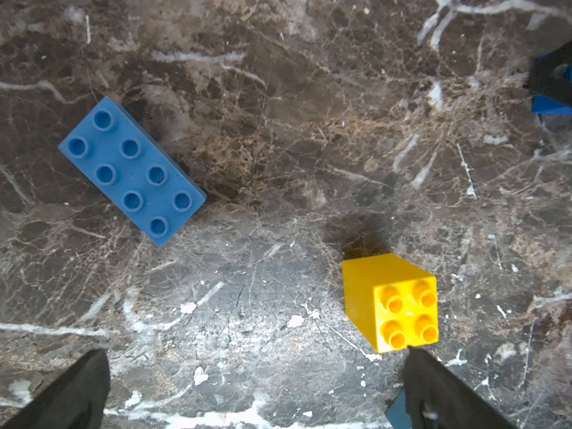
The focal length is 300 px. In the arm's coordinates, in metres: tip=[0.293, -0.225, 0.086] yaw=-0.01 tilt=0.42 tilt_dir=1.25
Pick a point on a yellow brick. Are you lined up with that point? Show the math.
Yellow brick: pixel (389, 290)
Going straight down, the gripper lands at: (237, 284)
Error right in the picture ~ 0.069 m
Error up in the picture ~ 0.007 m, ignoring height (the point only appears below the landing spot because of the viewpoint)
Picture right, in the arm's axes = (cos(yaw), sin(yaw)) = (cos(-0.01), sin(-0.01)) = (1.000, -0.010)
Picture up, in the arm's axes = (-sin(yaw), cos(yaw)) = (0.010, 1.000)
Move = error right * picture right + error up * picture up = 0.069 * (1.000, -0.010) + 0.007 * (0.010, 1.000) = (0.069, 0.006) m
New position = tip + move = (0.293, -0.225) + (0.069, 0.006) = (0.362, -0.219) m
Length of the move = sqrt(0.069**2 + 0.006**2) = 0.069 m
Lined up (within 0.02 m)? 0.069 >= 0.02, so no
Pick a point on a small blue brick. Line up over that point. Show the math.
Small blue brick: pixel (110, 147)
Going straight down, the gripper lands at: (237, 284)
Error right in the picture ~ -0.060 m
Error up in the picture ~ 0.070 m
Picture right, in the arm's axes = (cos(yaw), sin(yaw)) = (cos(-0.01), sin(-0.01)) = (1.000, -0.010)
Picture up, in the arm's axes = (-sin(yaw), cos(yaw)) = (0.010, 1.000)
Move = error right * picture right + error up * picture up = -0.060 * (1.000, -0.010) + 0.070 * (0.010, 1.000) = (-0.059, 0.071) m
New position = tip + move = (0.293, -0.225) + (-0.059, 0.071) = (0.234, -0.154) m
Length of the move = sqrt((-0.059)**2 + 0.071**2) = 0.092 m
Lined up to begin with (within 0.02 m)? 0.092 >= 0.02, so no
